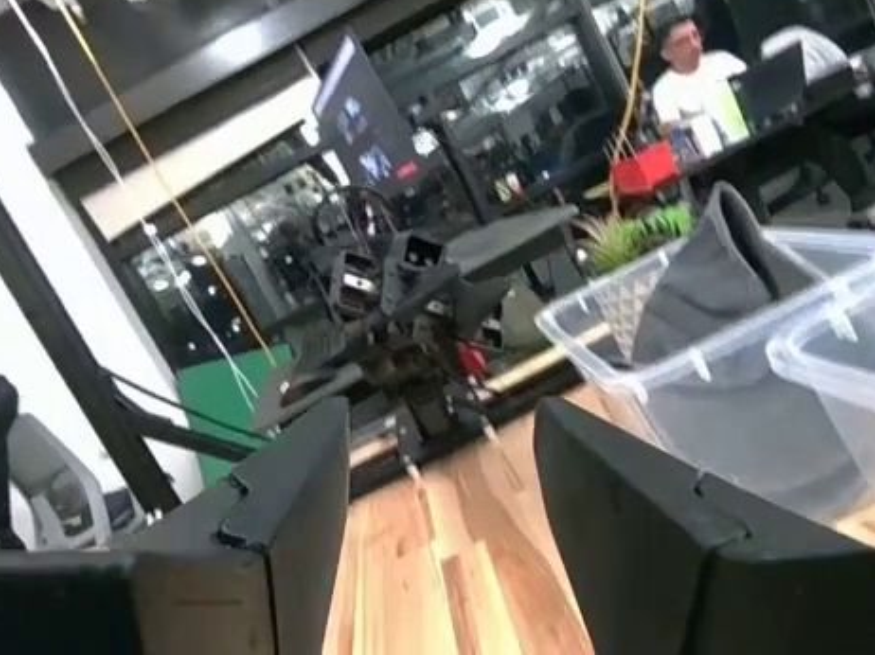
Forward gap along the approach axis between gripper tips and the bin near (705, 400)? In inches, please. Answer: 8.9 inches
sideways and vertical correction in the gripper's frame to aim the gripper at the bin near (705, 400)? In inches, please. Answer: 6.9 inches right; 4.7 inches down
